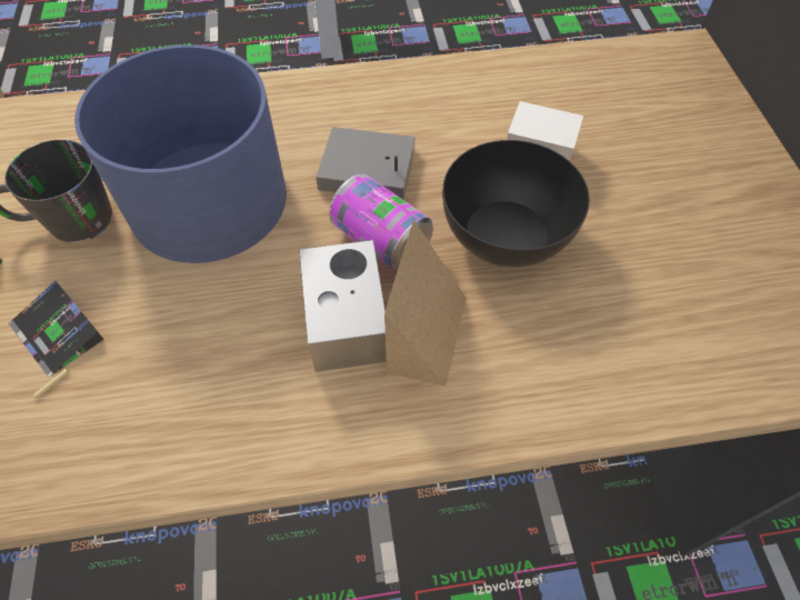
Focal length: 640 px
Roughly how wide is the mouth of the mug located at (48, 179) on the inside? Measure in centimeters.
9.6
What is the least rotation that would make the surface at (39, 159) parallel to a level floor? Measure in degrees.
85
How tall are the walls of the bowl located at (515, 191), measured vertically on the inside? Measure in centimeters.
7.4
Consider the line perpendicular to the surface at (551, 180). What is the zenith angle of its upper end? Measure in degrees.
68
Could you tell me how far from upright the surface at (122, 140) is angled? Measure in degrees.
0
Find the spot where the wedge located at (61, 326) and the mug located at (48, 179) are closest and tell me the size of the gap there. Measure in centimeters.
6.6
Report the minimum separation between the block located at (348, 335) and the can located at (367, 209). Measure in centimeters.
0.4
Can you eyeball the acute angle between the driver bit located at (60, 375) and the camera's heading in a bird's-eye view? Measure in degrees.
40
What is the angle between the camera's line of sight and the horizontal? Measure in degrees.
57
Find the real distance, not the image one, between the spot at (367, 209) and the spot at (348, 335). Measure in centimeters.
16.4
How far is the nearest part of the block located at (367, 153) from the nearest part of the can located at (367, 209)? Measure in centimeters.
1.3
